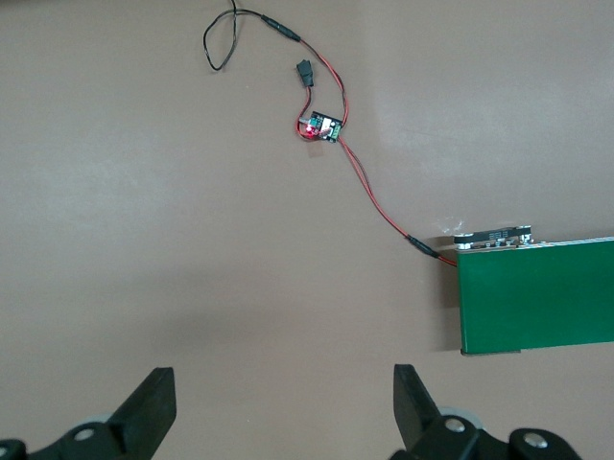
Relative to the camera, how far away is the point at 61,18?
0.571m

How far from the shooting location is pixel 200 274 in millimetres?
608

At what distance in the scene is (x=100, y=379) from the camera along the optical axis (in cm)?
63.1

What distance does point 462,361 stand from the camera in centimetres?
61.0

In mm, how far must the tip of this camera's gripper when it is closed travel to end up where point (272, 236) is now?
441

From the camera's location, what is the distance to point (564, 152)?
0.571 m

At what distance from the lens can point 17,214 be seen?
1.985 ft

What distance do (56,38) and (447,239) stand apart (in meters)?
0.690

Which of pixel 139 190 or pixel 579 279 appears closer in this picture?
pixel 579 279

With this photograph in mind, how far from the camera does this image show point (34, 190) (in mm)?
601

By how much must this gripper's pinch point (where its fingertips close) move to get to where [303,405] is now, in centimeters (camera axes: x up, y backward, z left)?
(-22.8, -46.1, 0.0)

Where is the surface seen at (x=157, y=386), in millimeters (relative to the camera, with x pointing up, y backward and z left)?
(-55, -133, 55)

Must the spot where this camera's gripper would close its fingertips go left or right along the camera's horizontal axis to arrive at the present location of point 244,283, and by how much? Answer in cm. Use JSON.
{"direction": "left", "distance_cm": 9.7}

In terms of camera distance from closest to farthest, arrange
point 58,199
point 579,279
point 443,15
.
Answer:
point 579,279 < point 443,15 < point 58,199

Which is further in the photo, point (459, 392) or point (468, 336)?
point (459, 392)

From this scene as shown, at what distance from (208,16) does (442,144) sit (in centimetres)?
41.0

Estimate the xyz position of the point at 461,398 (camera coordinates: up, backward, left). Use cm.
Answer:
(-27.4, -61.6, -25.4)

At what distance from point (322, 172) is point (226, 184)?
15.4cm

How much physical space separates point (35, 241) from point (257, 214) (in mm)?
373

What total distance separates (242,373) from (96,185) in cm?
39.0

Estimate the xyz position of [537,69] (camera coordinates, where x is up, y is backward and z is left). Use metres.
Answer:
(0.251, -0.560, -0.346)

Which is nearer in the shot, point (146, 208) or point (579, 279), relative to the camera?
point (579, 279)

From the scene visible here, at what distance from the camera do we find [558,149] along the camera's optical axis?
571mm

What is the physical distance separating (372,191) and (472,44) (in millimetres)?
267

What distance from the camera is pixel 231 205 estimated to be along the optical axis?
59.6 cm

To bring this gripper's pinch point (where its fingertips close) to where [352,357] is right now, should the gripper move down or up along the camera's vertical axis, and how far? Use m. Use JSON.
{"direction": "down", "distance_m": 0.143}

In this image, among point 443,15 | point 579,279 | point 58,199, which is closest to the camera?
point 579,279
